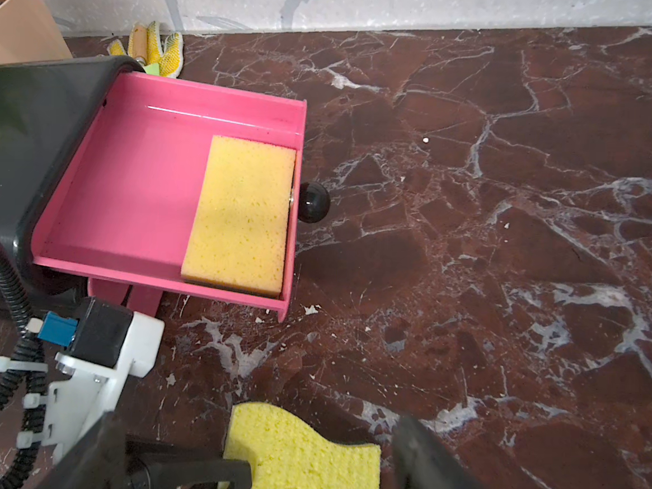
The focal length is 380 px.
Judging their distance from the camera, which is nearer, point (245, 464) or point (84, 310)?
point (84, 310)

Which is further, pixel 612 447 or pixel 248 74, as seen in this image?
pixel 248 74

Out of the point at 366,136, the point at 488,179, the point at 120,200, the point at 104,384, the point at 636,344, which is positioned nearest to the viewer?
the point at 104,384

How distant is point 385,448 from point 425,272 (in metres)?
0.14

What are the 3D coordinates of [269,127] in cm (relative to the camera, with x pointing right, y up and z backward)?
(-5.3, 10.0, -33.2)

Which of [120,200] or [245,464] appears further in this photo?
[120,200]

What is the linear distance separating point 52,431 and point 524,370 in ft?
1.07

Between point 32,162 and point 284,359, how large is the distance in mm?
248

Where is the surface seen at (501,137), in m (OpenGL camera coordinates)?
(0.180, 0.108, -0.437)

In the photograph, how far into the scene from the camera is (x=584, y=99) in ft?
1.48

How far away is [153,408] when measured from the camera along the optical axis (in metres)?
0.33

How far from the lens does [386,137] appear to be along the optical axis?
449 mm

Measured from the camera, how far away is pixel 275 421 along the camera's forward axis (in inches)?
11.76

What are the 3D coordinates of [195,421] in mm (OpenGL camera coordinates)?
(-115, -142, -321)

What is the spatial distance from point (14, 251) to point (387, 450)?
0.956 feet

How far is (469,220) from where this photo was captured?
1.295 ft

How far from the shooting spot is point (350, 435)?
0.32 meters

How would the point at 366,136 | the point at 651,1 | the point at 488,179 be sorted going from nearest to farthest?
the point at 488,179 < the point at 366,136 < the point at 651,1

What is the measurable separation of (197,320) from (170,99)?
0.647ft

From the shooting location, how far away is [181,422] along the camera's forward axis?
1.055ft

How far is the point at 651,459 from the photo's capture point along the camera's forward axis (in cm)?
30.7

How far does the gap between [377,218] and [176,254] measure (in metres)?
0.21

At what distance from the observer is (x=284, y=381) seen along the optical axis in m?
0.33
